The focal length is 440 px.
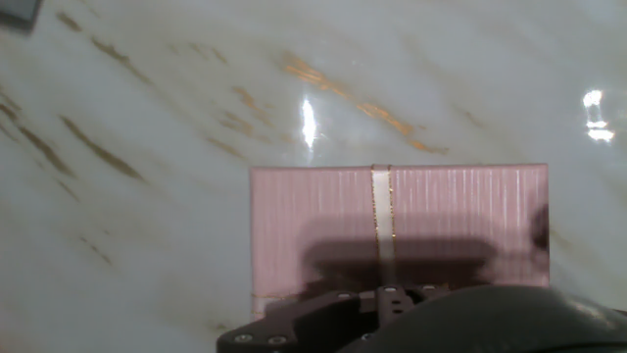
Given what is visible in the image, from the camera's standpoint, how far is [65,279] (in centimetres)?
31.3

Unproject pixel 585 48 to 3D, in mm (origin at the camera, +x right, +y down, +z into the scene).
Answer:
(183, -90, 307)

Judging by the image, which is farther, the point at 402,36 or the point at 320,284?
the point at 402,36

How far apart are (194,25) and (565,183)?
11.04 inches

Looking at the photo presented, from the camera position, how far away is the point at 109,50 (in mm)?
311

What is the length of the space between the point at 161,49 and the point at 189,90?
0.035m

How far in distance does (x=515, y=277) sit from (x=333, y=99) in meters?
0.164

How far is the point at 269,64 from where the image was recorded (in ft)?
1.016

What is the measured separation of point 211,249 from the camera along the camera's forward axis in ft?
1.022

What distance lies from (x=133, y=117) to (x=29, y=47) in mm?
88

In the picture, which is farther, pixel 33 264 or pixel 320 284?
pixel 33 264

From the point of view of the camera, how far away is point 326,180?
21.6 cm

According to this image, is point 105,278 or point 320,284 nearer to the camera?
point 320,284

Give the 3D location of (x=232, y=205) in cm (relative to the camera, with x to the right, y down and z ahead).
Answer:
(-6.1, 1.9, 31.1)

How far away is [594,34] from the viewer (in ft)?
1.006

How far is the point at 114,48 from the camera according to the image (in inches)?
12.25

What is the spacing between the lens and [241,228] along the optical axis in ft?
1.020

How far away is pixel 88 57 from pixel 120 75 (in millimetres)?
26

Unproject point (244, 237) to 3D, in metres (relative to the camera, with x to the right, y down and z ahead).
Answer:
(-0.053, 0.042, 0.311)

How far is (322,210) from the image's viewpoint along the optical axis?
217 millimetres

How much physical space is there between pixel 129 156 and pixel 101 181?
0.027 meters
